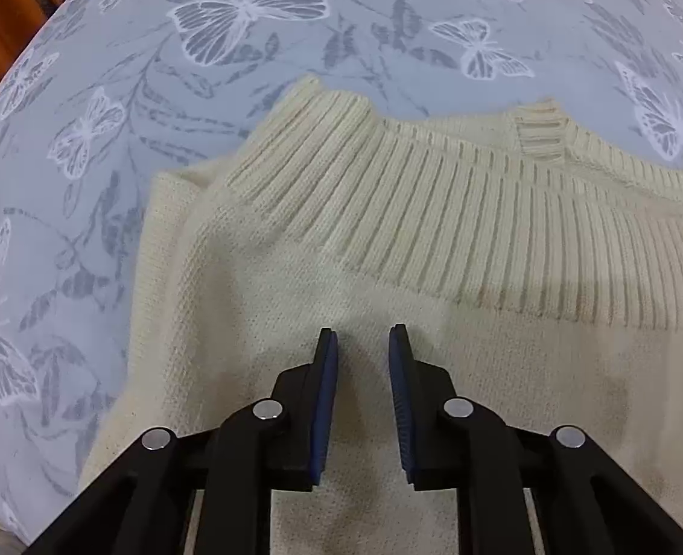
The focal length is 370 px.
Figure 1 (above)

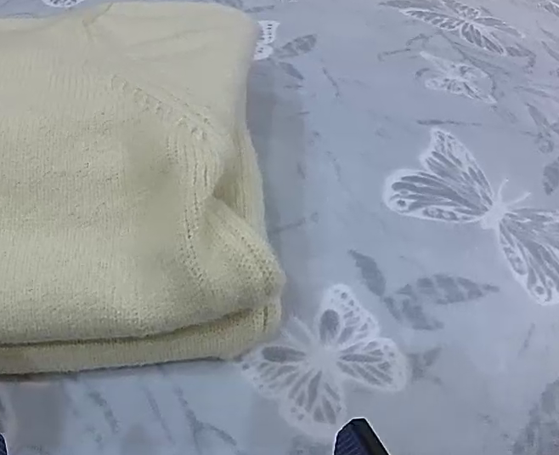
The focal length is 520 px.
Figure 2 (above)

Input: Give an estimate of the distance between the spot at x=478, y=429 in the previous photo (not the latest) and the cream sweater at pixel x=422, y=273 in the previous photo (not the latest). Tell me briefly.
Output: About 2.8 in, straight-line.
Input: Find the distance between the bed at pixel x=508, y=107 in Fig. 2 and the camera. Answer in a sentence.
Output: The depth is 14.8 in.
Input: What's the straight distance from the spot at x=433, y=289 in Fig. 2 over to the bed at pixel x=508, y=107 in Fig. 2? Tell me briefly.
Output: Roughly 8.3 in in a straight line.
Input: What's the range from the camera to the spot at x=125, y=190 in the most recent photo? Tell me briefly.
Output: Roughly 7.5 in from the viewpoint.
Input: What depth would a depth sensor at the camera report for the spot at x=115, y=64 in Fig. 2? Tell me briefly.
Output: Depth: 9.2 in.
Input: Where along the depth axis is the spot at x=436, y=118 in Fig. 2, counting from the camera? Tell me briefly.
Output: About 13.7 in from the camera.
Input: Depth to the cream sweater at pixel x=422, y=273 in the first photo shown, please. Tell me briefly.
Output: Roughly 5.2 in.
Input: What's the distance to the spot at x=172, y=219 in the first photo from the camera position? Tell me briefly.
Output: Maybe 5.2 in.
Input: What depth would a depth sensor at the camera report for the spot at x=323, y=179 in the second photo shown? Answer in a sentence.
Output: That's 11.4 in.
